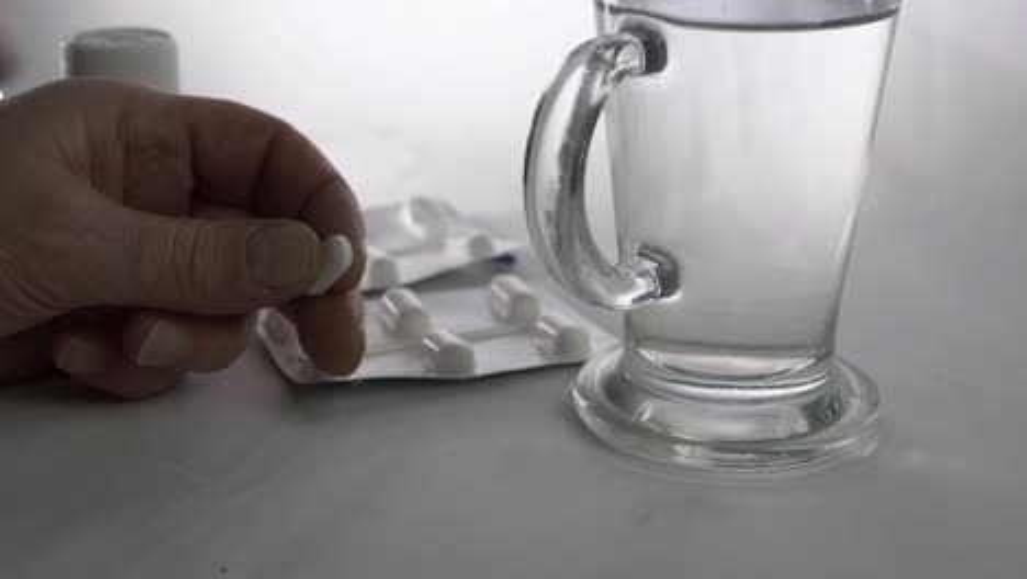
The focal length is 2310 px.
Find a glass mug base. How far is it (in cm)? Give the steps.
Pixel: (729, 419)
Edge pixels: (578, 413), (876, 426)
Span in pixels = √((876 − 578)² + (426 − 413)²) = 298 px
True span ≈ 7.0 cm
Distance from the camera = focal length × true span / span in pixels = 2310 × 7.0 / 298 = 54.3 cm
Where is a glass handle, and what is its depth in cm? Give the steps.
Pixel: (569, 176)
Edge pixels: (582, 44), (593, 303)
Span in pixels = √((593 − 582)² + (303 − 44)²) = 259 px
True span ≈ 5.7 cm
Distance from the camera = focal length × true span / span in pixels = 2310 × 5.7 / 259 = 50.8 cm
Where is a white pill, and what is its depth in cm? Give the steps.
Pixel: (332, 264)
Edge pixels: (319, 294), (343, 237)
Span in pixels = √((343 − 319)² + (294 − 237)²) = 62 px
True span ≈ 1.5 cm
Distance from the camera = focal length × true span / span in pixels = 2310 × 1.5 / 62 = 55.9 cm
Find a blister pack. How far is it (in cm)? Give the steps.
Pixel: (453, 336)
Edge pixels: (268, 345), (606, 332)
Span in pixels = √((606 − 268)² + (345 − 332)²) = 338 px
True span ≈ 8.7 cm
Distance from the camera = focal length × true span / span in pixels = 2310 × 8.7 / 338 = 59.5 cm
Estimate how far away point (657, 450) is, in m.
0.532
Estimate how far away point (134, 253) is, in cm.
53.5
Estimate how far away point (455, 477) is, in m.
0.525
